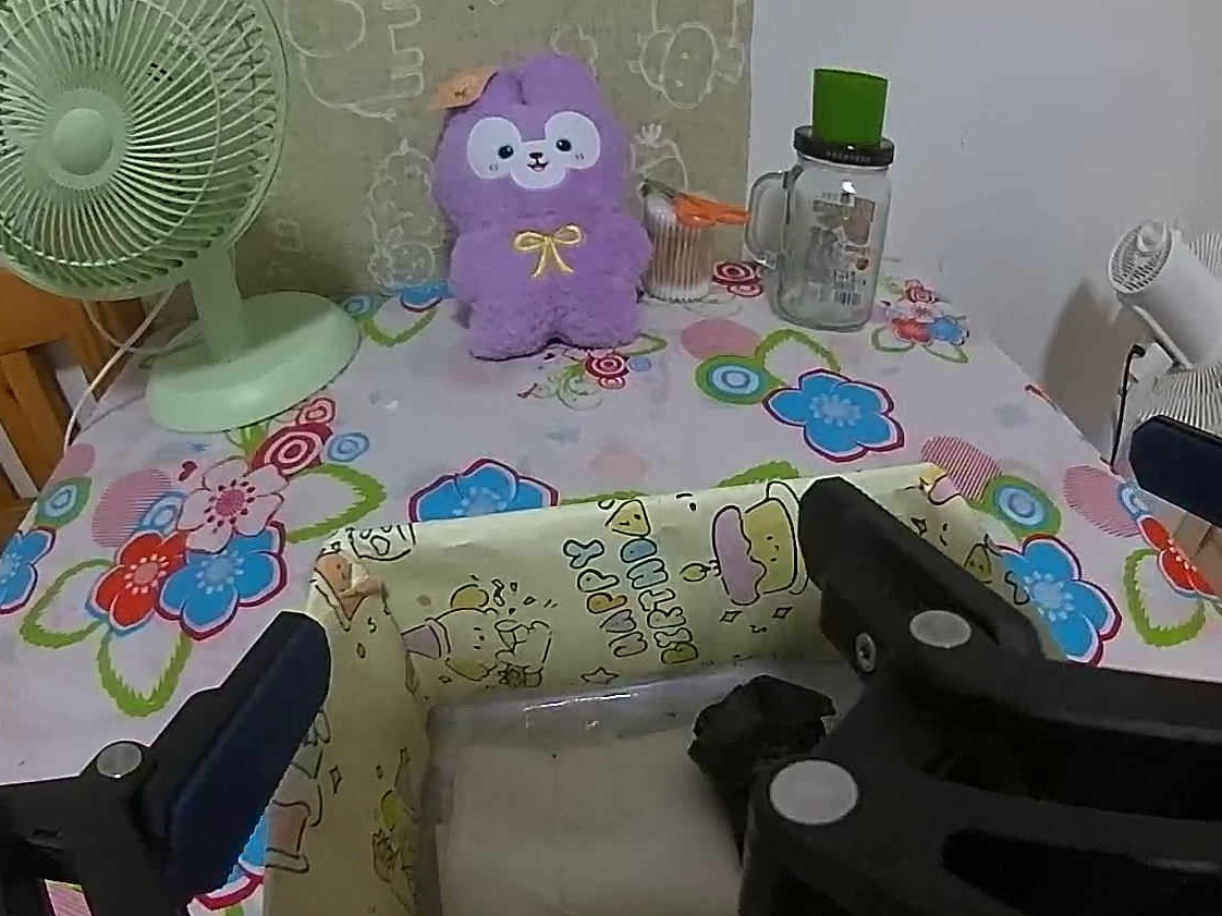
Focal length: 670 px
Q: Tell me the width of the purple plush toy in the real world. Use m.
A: 0.120 m
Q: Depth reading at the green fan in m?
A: 0.230 m
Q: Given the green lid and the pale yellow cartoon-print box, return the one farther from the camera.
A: the green lid
